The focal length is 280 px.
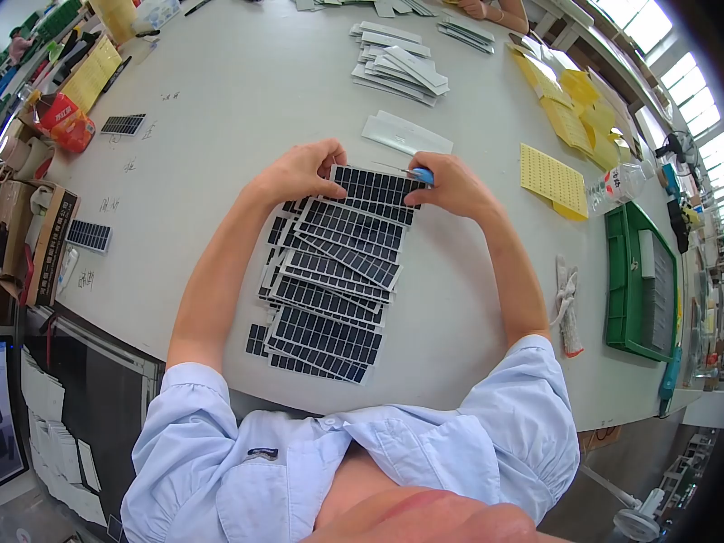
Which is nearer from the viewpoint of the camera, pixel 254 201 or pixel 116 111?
pixel 254 201

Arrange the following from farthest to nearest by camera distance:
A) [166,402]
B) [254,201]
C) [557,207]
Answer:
[557,207] > [254,201] > [166,402]

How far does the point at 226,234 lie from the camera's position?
27.2 cm

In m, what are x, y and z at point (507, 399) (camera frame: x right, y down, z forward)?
(0.143, 0.119, 0.221)

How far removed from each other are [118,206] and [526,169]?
2.411ft

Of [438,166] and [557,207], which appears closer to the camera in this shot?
[438,166]

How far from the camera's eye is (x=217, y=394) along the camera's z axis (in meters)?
0.22

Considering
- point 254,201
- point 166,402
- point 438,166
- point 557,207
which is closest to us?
point 166,402

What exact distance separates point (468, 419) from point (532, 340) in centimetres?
16.9

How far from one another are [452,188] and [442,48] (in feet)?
1.35

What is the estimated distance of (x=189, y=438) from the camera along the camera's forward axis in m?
0.15

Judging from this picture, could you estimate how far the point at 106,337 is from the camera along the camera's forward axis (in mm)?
298

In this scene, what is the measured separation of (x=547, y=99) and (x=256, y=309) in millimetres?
781

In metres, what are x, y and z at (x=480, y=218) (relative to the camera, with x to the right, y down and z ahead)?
(0.146, -0.064, 0.316)

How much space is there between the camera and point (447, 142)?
42.3 cm

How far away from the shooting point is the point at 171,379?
211 mm

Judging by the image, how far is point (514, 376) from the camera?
9.84 inches

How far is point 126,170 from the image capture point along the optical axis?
1.081 feet

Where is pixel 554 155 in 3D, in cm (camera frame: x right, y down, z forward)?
(43.4, -25.4, 46.6)

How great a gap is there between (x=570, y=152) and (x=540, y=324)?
0.46m

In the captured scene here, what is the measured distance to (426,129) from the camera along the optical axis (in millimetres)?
416

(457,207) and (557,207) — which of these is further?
(557,207)

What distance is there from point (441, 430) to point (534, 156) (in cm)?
52.7
